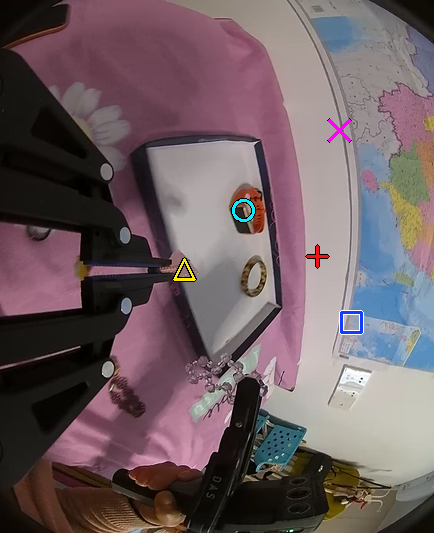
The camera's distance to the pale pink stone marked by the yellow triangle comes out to 14.1cm.
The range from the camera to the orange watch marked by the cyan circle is 25.3cm.
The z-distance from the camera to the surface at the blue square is 38.4cm.
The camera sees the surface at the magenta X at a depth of 24.1cm.
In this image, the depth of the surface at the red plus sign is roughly 38.4cm.
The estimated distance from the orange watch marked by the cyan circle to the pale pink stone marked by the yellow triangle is 14.4cm.
